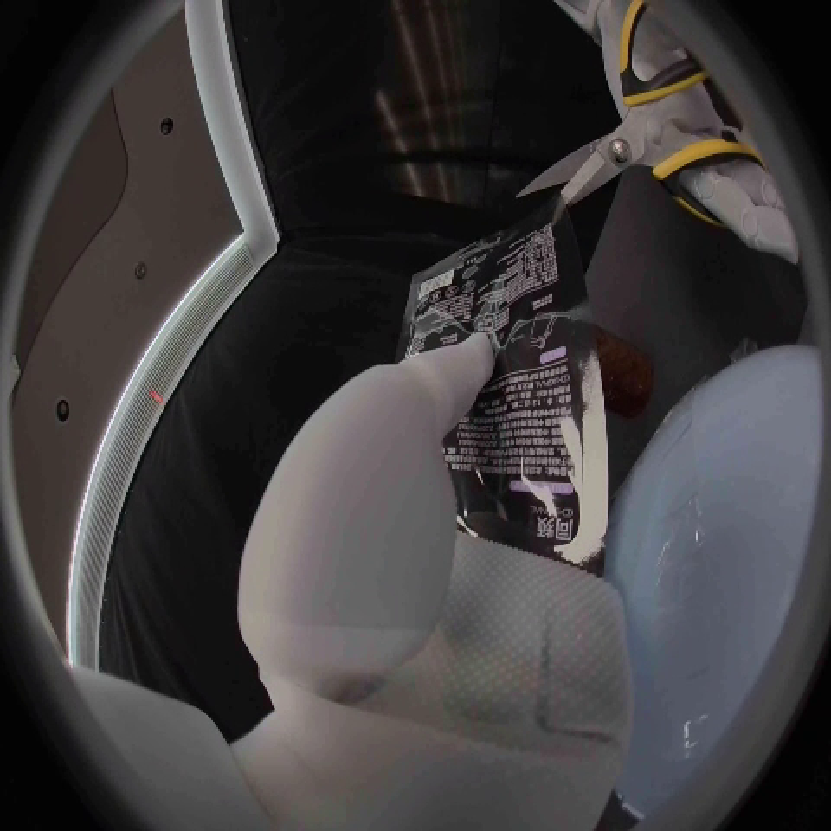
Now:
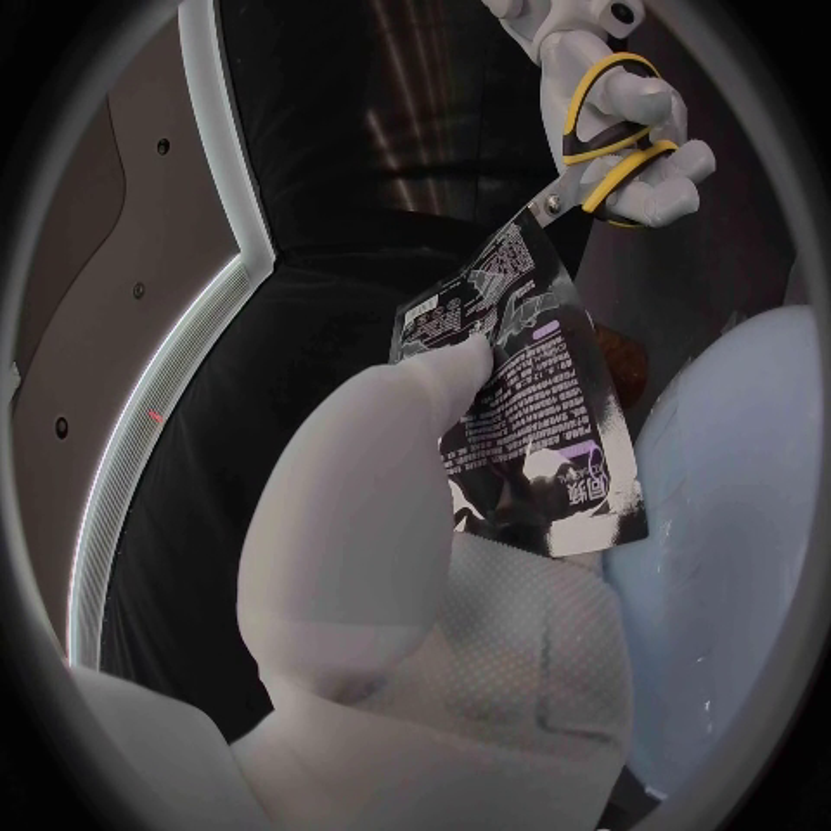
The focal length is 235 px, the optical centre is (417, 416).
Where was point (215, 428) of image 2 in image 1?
[216, 409]
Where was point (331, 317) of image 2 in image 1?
[334, 301]
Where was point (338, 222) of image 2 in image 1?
[344, 204]
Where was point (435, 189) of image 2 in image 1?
[444, 175]
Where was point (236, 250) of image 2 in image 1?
[239, 229]
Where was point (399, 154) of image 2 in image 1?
[408, 138]
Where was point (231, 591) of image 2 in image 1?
[229, 573]
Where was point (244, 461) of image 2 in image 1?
[244, 443]
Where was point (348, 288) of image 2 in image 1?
[353, 271]
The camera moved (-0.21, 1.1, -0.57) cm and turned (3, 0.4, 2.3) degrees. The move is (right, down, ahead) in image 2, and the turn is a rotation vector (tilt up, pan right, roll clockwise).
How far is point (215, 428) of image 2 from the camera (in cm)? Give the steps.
In image 1: (216, 409)
Lens distortion: too large to triangulate
Estimated depth ≈ 74.7 cm
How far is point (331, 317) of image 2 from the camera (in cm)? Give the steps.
In image 1: (334, 301)
Lens distortion: too large to triangulate
Estimated depth ≈ 96.6 cm
